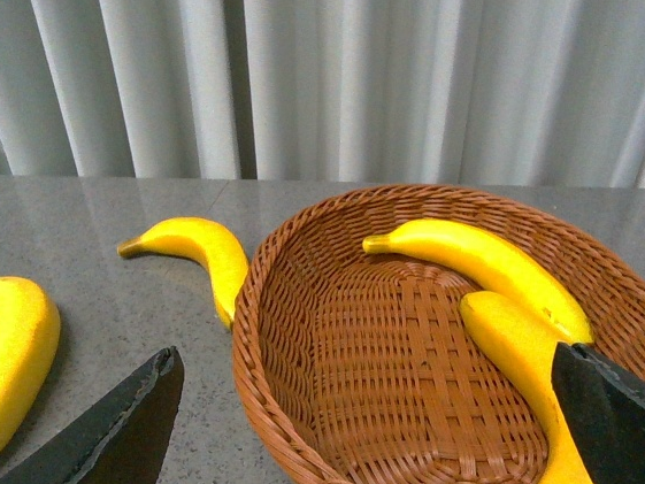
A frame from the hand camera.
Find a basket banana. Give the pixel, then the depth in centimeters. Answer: 516,351, 27cm
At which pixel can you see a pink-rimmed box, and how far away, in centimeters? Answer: Not found
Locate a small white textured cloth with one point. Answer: Small white textured cloth not visible
